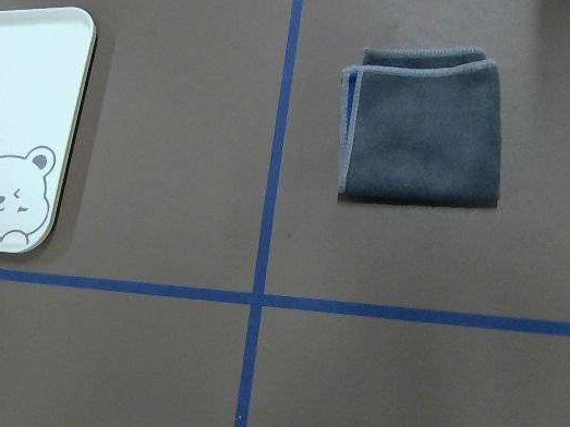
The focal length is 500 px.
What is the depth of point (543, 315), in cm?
37.0
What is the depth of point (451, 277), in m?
0.39
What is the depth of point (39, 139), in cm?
50.7
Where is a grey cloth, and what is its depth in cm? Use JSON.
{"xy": [420, 108], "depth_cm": 42.1}
